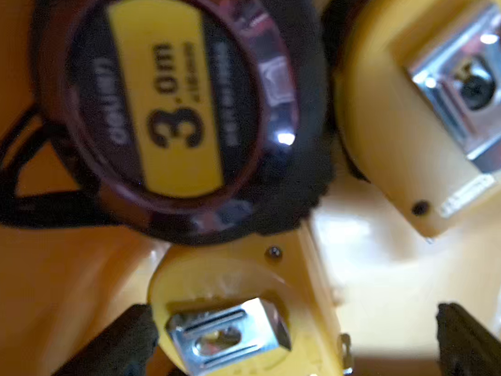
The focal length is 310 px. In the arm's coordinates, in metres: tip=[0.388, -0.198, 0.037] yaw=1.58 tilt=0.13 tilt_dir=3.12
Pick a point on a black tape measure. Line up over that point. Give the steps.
Black tape measure: at (180, 63)
Where the gripper would land: (288, 319)
Gap right in the picture ≈ -0.019 m
Gap up in the picture ≈ 0.074 m
Picture right, in the arm's axes = (cos(yaw), sin(yaw)) = (cos(1.58), sin(1.58)) = (-0.009, 1.000)
Picture up, in the arm's axes = (-sin(yaw), cos(yaw)) = (-1.000, -0.009)
Move = gap right · picture right + gap up · picture up = -0.019 · (-0.009, 1.000) + 0.074 · (-1.000, -0.009) = (-0.074, -0.020) m
New position = tip + move = (0.388, -0.198) + (-0.074, -0.020) = (0.314, -0.218) m
Length of the move = √((-0.074)² + (-0.020)²) = 0.077 m
Lined up to begin with (within 0.02 m)? 0.077 ≥ 0.02, so no
